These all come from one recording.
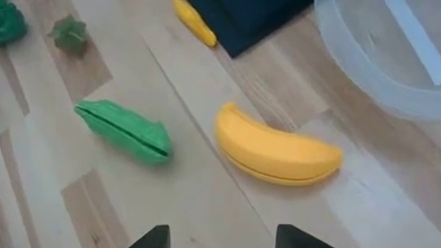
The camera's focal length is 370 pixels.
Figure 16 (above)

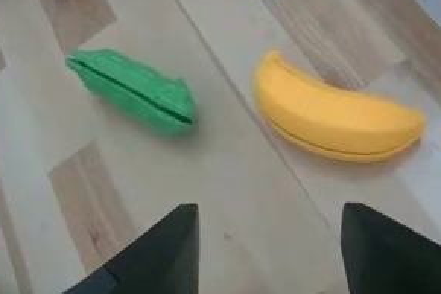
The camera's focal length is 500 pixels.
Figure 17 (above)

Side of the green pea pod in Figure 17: left.
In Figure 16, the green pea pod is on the left.
